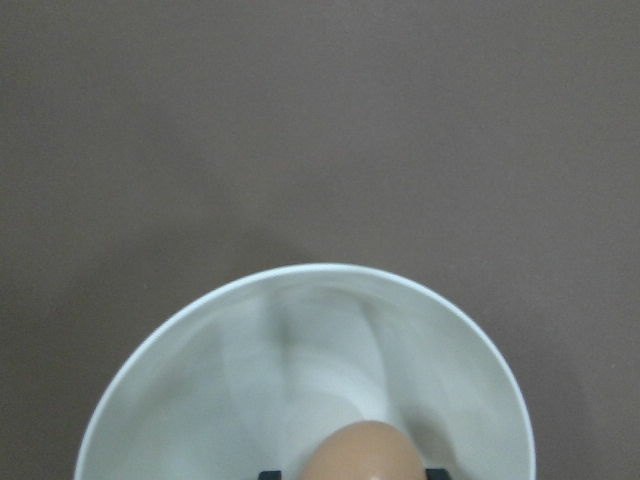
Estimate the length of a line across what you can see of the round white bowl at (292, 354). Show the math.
Physical size ≈ 6.9 cm
Edge pixels: (305, 265), (305, 459)
Size in the image = 459 - 265 = 194 px
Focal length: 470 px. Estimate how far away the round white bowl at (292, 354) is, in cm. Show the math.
Depth = focal length * physical size / size in the image = 470 * 6.9 / 194 = 16.7 cm
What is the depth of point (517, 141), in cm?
17.6
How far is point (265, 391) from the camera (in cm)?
16.2
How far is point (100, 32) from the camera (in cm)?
15.2
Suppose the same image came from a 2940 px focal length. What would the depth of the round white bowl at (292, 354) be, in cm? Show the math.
Depth = focal length * physical size / size in the image = 2940 * 6.9 / 194 = 104.6 cm
